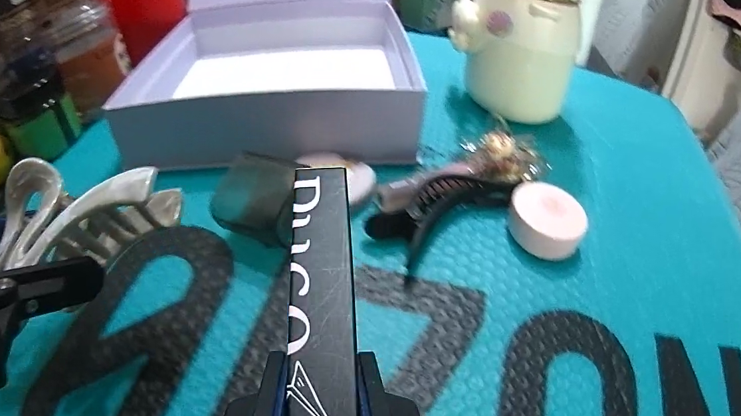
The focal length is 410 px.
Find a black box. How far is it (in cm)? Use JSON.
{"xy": [323, 403], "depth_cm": 9.3}
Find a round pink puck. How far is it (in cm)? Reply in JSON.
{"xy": [549, 220], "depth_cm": 20.6}
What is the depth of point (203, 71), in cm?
38.9
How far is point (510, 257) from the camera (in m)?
0.217
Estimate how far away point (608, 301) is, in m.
0.193
